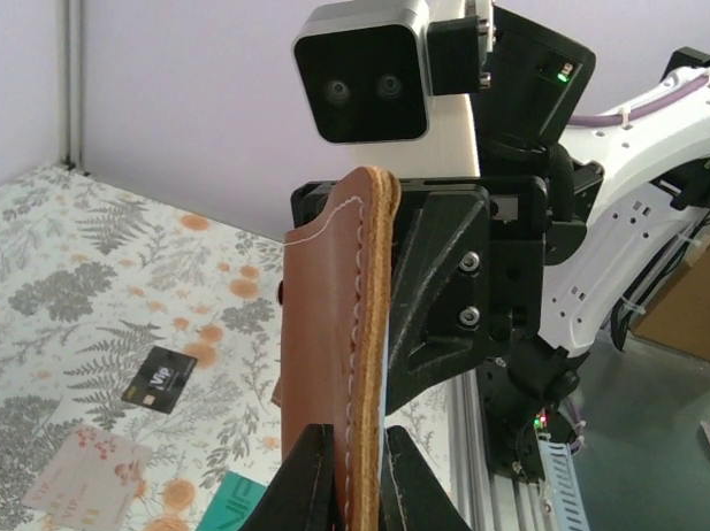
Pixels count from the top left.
Operator: With a gradient filter shading the upper part of the frame, which of the teal card at 238,494 or the black card at 153,391 receives heavier shading?
Robot: the black card
Operator: If a curtain were drawn across the photo starting from the right edge, would the teal card at 238,494 be hidden before the centre is?
Robot: no
